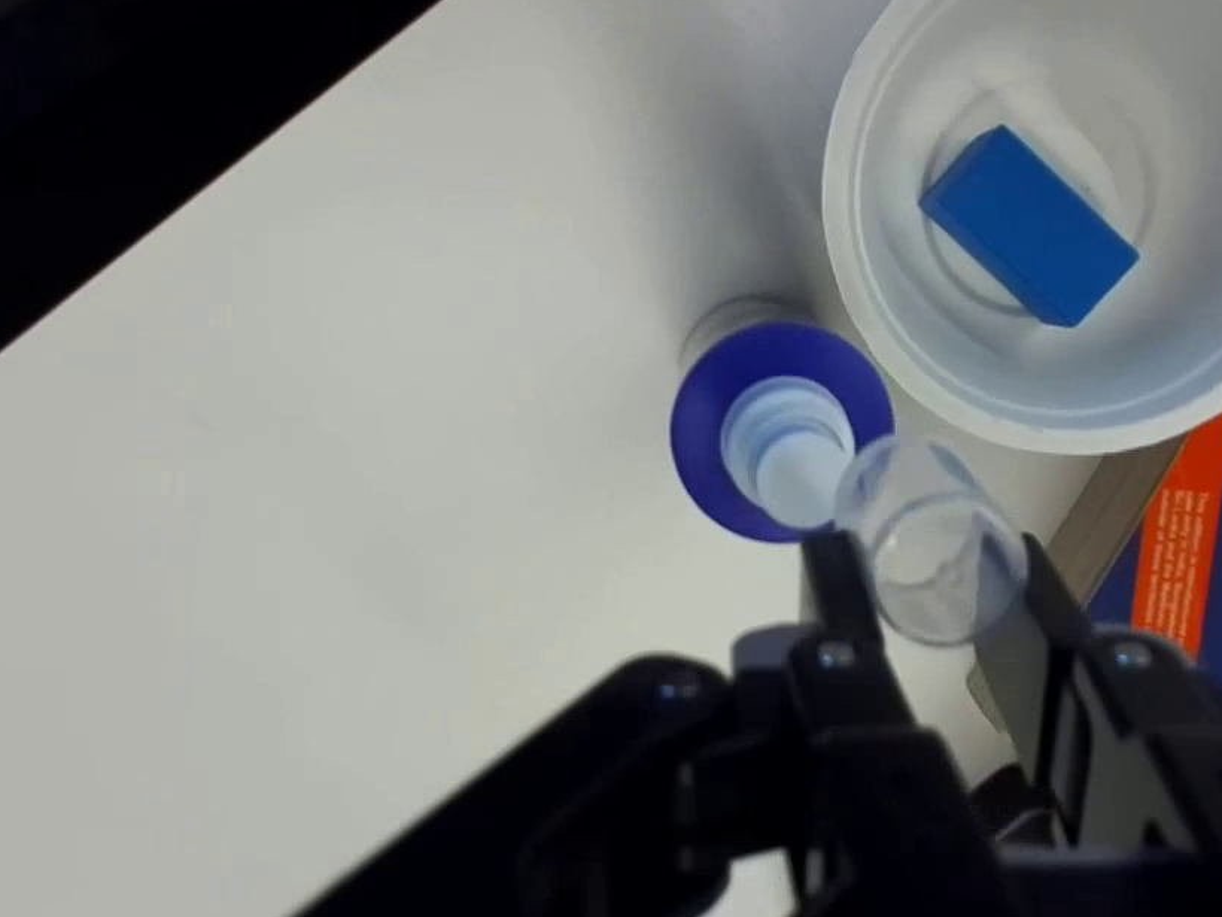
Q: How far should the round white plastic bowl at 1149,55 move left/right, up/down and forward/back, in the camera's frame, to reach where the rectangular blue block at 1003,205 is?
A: 0.047 m left, 0.048 m down, 0.000 m forward
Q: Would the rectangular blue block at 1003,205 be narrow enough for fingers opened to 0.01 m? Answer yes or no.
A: no
